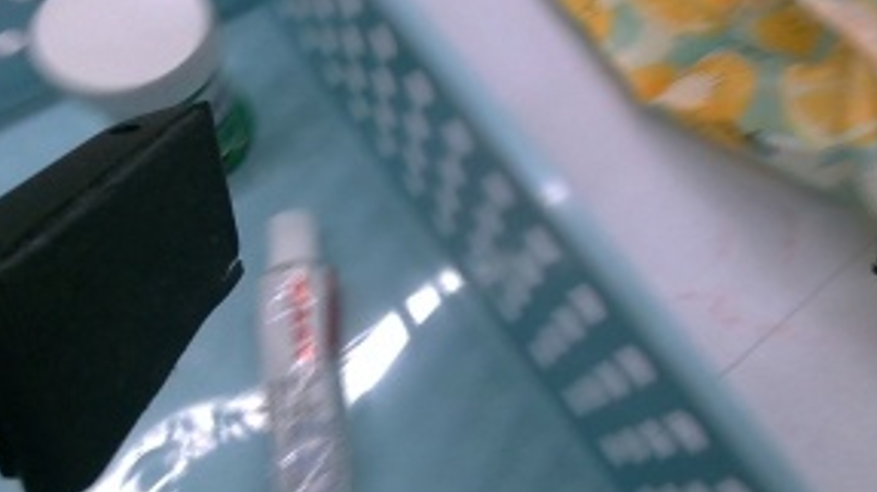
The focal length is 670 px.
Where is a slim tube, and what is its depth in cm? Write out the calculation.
Pixel: (300, 404)
Edge pixels: (266, 387), (339, 381)
Span in pixels = √((339 − 266)² + (387 − 381)²) = 73 px
True span ≈ 1.8 cm
Depth = focal length × true span / span in pixels = 670 × 1.8 / 73 = 16.5 cm
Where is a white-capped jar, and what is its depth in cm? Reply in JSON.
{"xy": [126, 41], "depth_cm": 16.1}
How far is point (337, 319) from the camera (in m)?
0.191
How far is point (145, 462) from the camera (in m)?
0.171
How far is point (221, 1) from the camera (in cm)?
22.8
